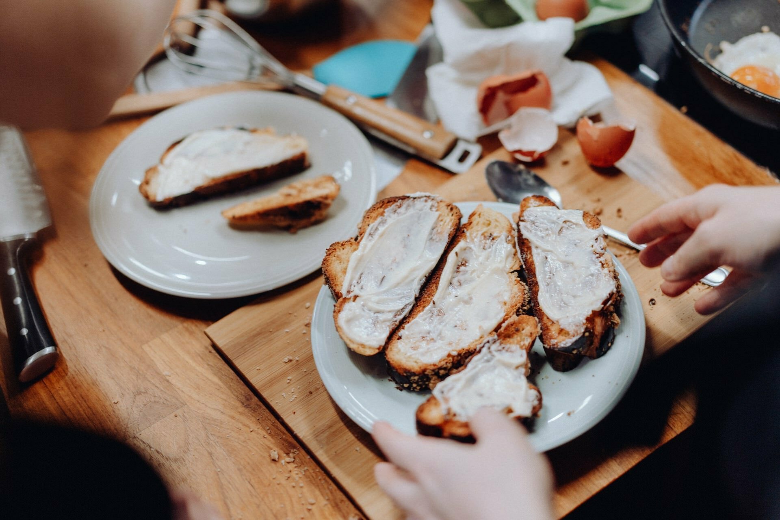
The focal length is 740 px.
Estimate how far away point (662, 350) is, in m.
0.46
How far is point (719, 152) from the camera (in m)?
0.57
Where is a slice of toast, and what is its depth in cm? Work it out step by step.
Position in the image: (460, 302)
Edges: (404, 386), (510, 223)
Size in the image = √((510 − 404)² + (386 − 223)²) = 194 px
Real size ≈ 11.9 cm
Distance = focal length × real size ÷ size in the image = 740 × 11.9 ÷ 194 = 45.4 cm
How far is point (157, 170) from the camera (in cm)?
57.6
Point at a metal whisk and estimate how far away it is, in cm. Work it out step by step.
Position in the image: (259, 66)
Edges: (167, 28), (474, 161)
Size in the image = √((474 − 167)² + (161 − 28)²) = 335 px
Real size ≈ 29.2 cm
Distance = focal length × real size ÷ size in the image = 740 × 29.2 ÷ 335 = 64.5 cm
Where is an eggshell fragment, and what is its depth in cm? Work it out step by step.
Position in the image: (512, 94)
Edges: (477, 105), (549, 83)
Size in the image = √((549 − 477)² + (105 − 83)²) = 75 px
Real size ≈ 6.0 cm
Distance = focal length × real size ÷ size in the image = 740 × 6.0 ÷ 75 = 59.2 cm
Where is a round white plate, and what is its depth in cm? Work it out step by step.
Position in the image: (557, 389)
Edges: (321, 373), (636, 368)
Size in the image = √((636 − 321)² + (373 − 368)²) = 315 px
Real size ≈ 18.3 cm
Distance = focal length × real size ÷ size in the image = 740 × 18.3 ÷ 315 = 43.0 cm
